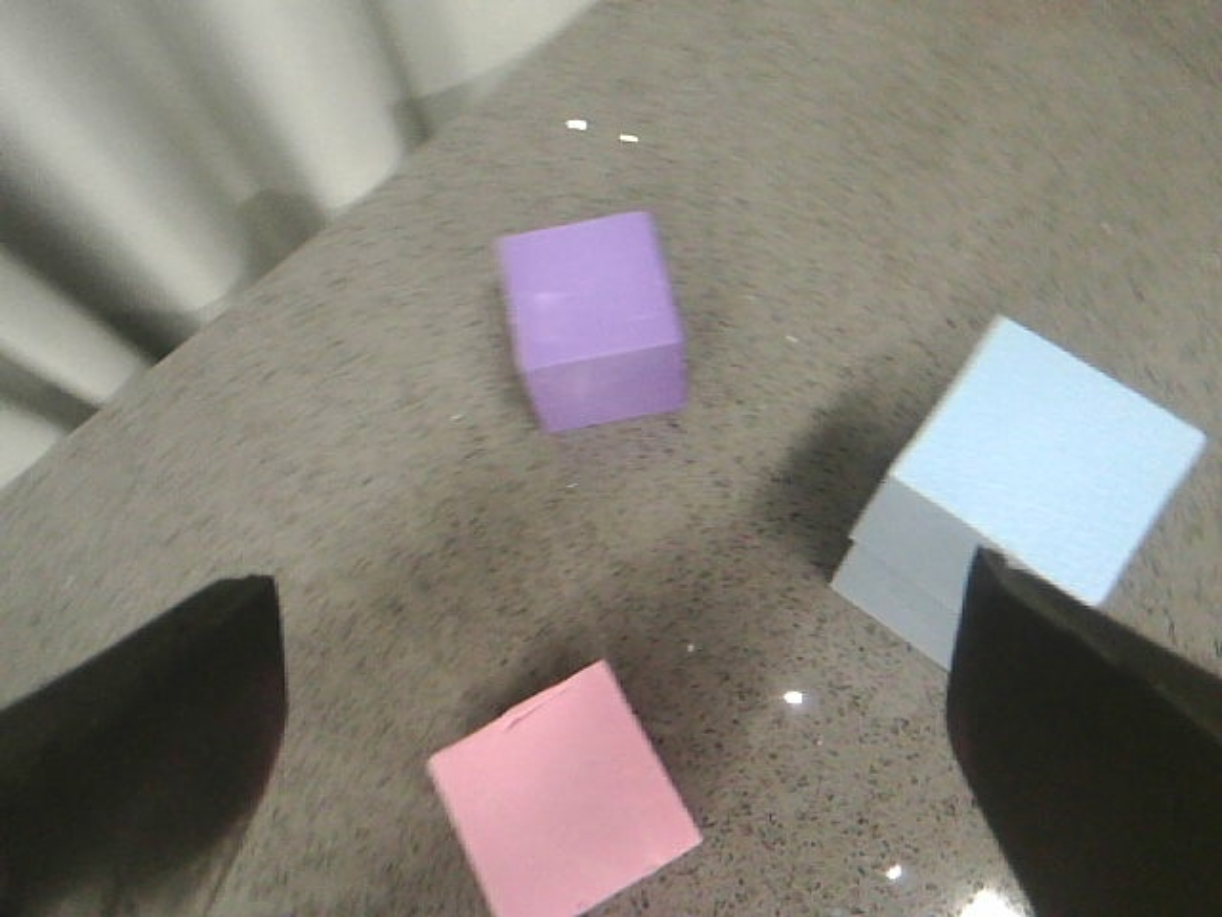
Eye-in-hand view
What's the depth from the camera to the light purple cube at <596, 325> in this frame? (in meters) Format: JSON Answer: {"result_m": 0.339}
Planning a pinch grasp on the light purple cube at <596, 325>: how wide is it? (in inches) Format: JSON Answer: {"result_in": 2.3}
